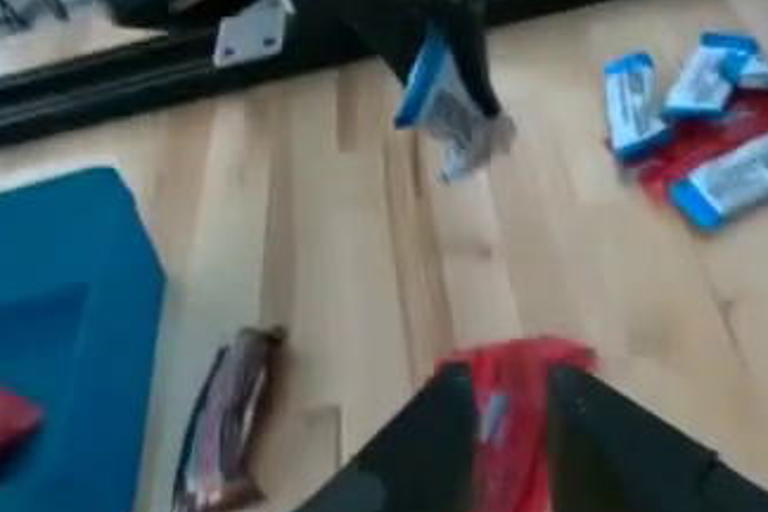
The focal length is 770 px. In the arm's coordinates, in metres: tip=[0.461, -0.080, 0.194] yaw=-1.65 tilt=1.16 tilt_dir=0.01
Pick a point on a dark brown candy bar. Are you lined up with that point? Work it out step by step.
Dark brown candy bar: at (214, 489)
Where the gripper would land if it went straight down: below the picture
Gap right in the picture ≈ -0.142 m
Gap up in the picture ≈ 0.097 m
Picture right, in the arm's axes = (cos(yaw), sin(yaw)) = (cos(-1.65), sin(-1.65)) = (-0.079, -0.997)
Picture up, in the arm's axes = (-sin(yaw), cos(yaw)) = (0.997, -0.079)
Move = gap right × picture right + gap up × picture up = -0.142 × (-0.079, -0.997) + 0.097 × (0.997, -0.079) = (0.108, 0.134) m
Goal = tip + move = (0.461, -0.080) + (0.108, 0.134) = (0.569, 0.054) m
Length of the move = √(0.108² + 0.134²) = 0.172 m
Lined up (within 0.02 m)? 0.172 ≥ 0.02, so no
